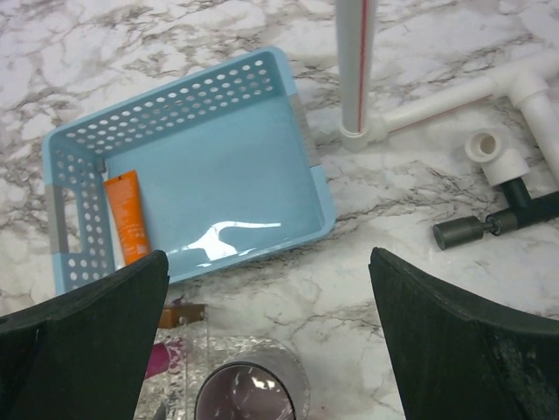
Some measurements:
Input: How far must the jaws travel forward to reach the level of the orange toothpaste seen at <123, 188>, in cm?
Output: Around 22.7 cm.
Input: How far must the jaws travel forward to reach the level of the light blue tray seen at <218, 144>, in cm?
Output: Around 26.8 cm.
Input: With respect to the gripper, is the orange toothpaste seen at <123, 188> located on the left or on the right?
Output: Left.
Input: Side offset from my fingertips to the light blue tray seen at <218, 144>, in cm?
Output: Left: 7.4 cm.
